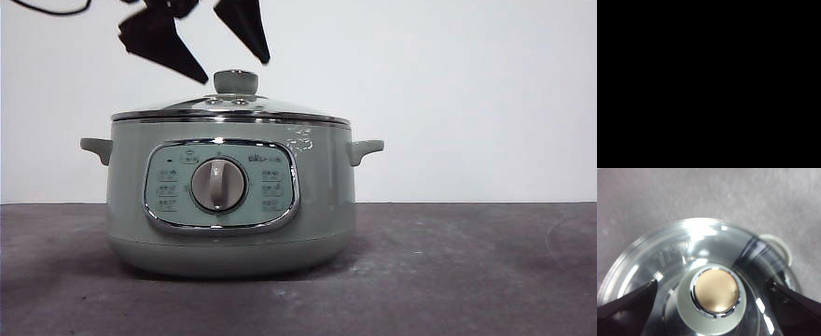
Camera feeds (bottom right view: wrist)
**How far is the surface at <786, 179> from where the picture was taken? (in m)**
0.540 m

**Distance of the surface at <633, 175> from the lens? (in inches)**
18.1 in

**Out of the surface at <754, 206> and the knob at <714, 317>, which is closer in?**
The knob at <714, 317>

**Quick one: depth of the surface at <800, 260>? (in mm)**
403 mm

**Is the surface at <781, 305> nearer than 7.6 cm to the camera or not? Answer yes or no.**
No

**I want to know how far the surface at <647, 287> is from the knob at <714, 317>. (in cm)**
6.2 cm

